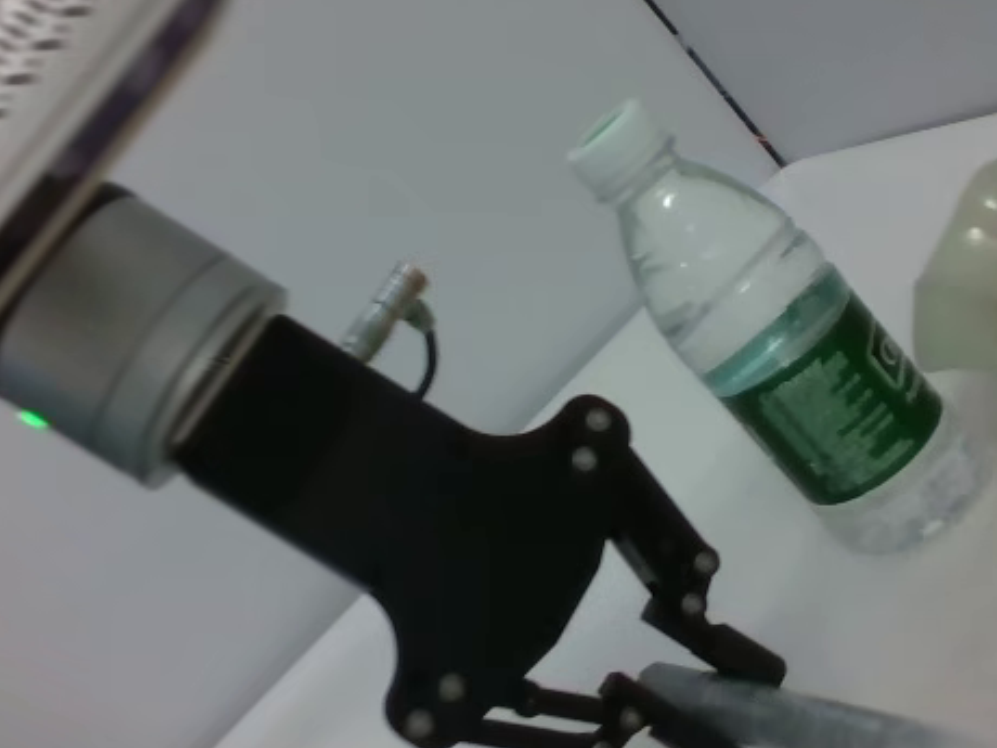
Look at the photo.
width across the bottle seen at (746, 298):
5.6cm
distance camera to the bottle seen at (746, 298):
42.5cm
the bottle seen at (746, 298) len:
17.8cm
